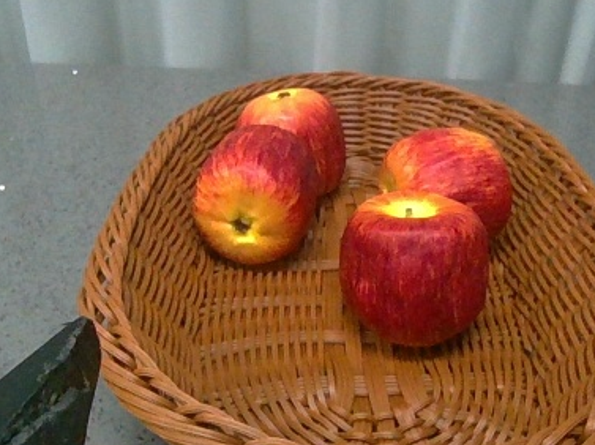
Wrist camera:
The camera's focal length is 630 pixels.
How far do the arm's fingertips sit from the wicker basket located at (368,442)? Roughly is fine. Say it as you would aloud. one hundred sixty-three millimetres
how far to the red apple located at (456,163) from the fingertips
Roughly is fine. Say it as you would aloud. two hundred thirty-five millimetres
